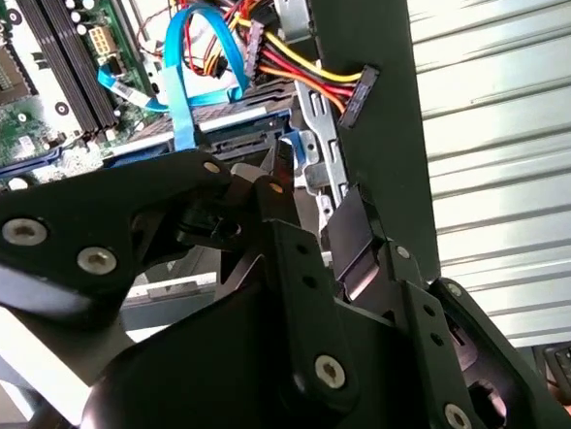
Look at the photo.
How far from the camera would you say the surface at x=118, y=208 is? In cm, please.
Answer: 7.9 centimetres
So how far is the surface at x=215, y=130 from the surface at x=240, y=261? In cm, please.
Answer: 11.2 centimetres
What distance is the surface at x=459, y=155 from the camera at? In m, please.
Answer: 0.346 metres
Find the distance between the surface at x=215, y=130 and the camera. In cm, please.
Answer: 19.9 centimetres
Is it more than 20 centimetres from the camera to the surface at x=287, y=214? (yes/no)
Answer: no
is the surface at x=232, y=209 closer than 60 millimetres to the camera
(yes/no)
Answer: no
